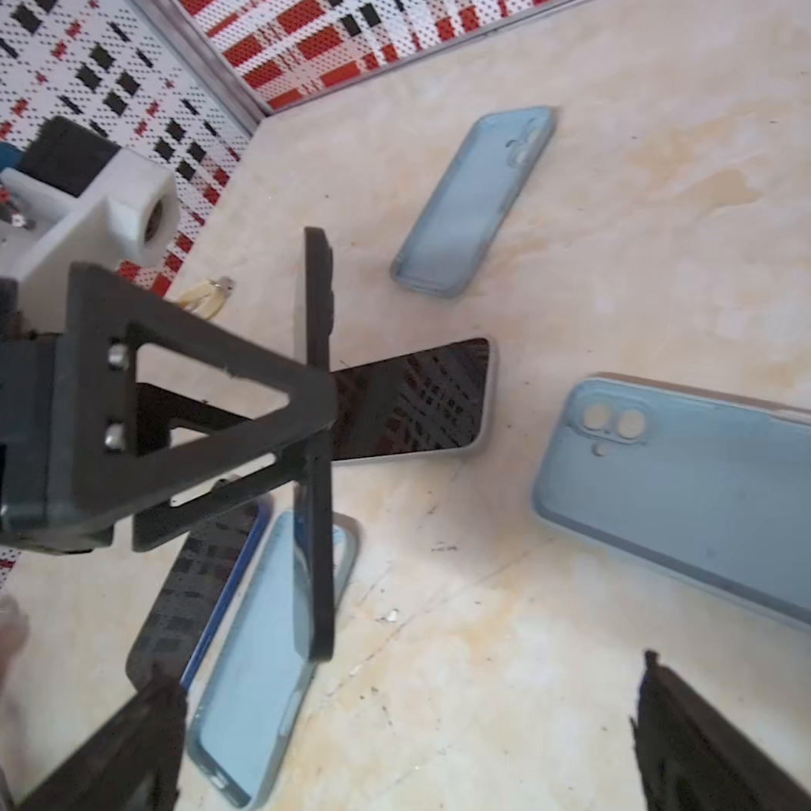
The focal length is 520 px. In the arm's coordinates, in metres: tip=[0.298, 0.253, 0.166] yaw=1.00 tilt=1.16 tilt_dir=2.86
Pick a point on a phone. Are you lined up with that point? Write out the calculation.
Phone: at (412, 400)
Spot straight below the gripper: (618, 757)
Gap right in the picture ≈ -0.080 m
Gap up in the picture ≈ 0.182 m
Picture right, in the arm's axes = (cos(yaw), sin(yaw)) = (cos(1.00), sin(1.00)) = (0.540, 0.841)
Picture up, in the arm's axes = (-sin(yaw), cos(yaw)) = (-0.841, 0.540)
Move = gap right * picture right + gap up * picture up = -0.080 * (0.540, 0.841) + 0.182 * (-0.841, 0.540) = (-0.196, 0.031) m
New position = tip + move = (0.298, 0.253) + (-0.196, 0.031) = (0.102, 0.284) m
Distance to move = sqrt((-0.196)^2 + 0.031^2) = 0.198 m
Lined up (within 0.02 m)? 0.198 >= 0.02, so no
